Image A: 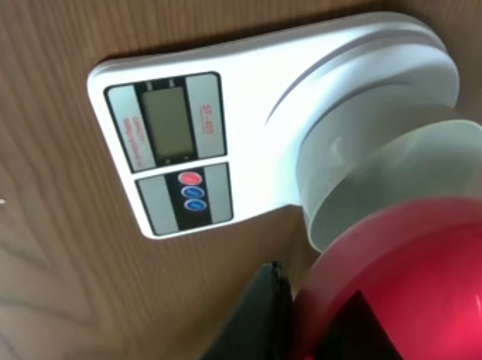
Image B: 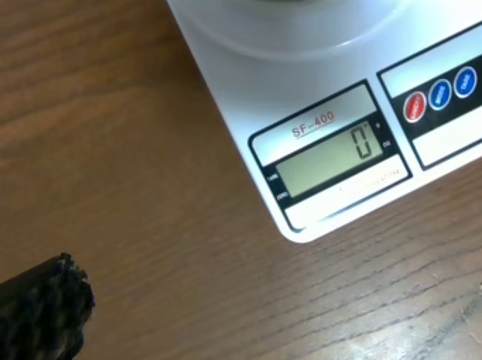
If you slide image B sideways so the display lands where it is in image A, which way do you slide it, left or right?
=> left
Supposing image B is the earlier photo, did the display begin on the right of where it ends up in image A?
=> yes
